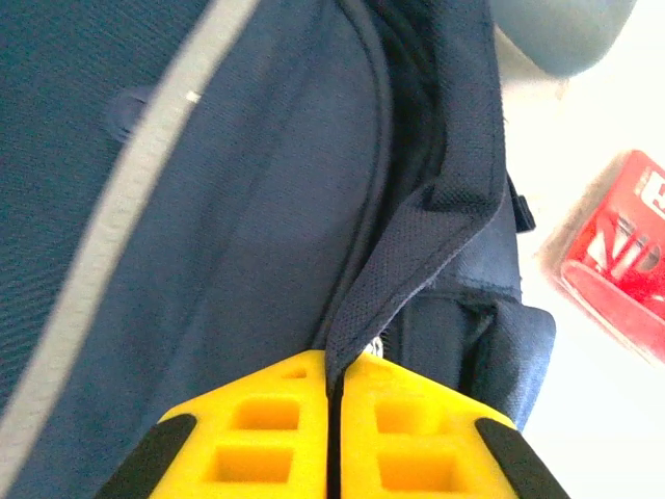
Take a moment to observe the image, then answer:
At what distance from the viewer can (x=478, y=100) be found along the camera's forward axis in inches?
3.60

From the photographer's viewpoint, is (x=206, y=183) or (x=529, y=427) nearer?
(x=206, y=183)

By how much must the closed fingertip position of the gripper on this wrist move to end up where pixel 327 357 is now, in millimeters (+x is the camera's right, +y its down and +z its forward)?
(-2, -8, -14)

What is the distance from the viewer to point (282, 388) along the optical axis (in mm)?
73

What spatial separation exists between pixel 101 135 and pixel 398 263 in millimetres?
86

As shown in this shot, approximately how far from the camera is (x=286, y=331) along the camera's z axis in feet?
0.39

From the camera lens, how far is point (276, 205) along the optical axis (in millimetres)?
120

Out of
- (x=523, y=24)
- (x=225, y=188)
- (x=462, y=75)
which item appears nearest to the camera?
(x=462, y=75)

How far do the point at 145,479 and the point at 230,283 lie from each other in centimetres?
7.1

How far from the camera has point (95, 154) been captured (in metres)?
0.11

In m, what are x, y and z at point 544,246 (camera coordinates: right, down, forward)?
(0.097, 0.000, 0.183)

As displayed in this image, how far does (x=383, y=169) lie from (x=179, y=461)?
0.314 ft

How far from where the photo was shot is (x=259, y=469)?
0.06 metres

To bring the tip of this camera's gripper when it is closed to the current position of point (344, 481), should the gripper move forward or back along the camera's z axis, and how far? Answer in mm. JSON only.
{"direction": "back", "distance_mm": 44}

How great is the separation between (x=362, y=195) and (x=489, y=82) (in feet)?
0.15

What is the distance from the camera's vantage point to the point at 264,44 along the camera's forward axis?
119 millimetres

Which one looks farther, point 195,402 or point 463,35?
point 463,35

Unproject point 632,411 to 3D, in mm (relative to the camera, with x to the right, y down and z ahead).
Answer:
(140, 76, 187)

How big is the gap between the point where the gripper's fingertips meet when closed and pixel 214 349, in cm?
4.1

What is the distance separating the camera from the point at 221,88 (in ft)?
0.38

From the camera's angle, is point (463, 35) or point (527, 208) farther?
point (527, 208)

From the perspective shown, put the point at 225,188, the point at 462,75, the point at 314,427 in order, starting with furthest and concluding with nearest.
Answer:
the point at 225,188 > the point at 462,75 > the point at 314,427

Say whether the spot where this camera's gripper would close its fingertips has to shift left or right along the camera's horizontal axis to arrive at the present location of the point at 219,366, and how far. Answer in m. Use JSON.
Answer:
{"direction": "left", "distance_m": 0.033}

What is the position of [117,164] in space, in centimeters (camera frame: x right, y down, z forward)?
(-5.8, -2.2, 10.9)

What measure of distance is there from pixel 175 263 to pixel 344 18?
0.09 metres

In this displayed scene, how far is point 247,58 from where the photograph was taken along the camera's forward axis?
4.62 inches
